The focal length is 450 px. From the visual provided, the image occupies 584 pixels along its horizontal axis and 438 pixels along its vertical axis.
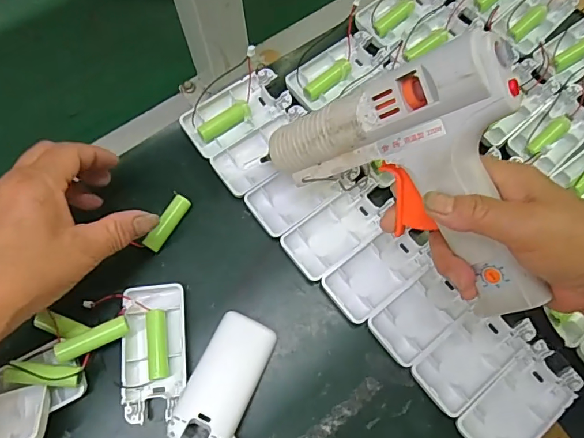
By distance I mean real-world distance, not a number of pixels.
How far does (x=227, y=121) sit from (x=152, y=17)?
0.491 ft

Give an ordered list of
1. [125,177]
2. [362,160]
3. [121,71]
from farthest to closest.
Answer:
[121,71] > [125,177] > [362,160]

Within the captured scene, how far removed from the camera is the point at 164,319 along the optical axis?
0.341 meters

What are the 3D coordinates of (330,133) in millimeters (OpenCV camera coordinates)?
(26, -57, 301)

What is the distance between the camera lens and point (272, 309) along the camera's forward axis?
354 millimetres

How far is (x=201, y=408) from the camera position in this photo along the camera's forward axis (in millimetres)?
304

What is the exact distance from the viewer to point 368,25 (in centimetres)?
41.9

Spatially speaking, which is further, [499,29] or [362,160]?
[499,29]

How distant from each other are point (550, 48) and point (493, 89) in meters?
0.231

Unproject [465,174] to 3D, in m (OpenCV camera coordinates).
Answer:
(0.101, -0.026, 0.262)

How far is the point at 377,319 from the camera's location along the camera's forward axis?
13.44 inches

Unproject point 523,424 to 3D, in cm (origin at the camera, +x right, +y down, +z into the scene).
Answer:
(16.6, 14.7, 32.3)

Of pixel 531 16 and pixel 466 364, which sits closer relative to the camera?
pixel 466 364

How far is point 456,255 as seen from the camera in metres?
0.284

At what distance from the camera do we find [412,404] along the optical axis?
332 mm

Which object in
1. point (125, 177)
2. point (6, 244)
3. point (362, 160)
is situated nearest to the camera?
point (6, 244)

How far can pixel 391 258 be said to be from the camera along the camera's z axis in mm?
365

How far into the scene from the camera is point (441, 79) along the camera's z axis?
242mm

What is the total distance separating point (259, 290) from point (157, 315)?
3.13 inches

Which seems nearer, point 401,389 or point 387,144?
point 387,144

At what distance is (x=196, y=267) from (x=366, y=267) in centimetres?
13.7

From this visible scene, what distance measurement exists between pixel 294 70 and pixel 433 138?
180mm

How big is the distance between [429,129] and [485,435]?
221mm
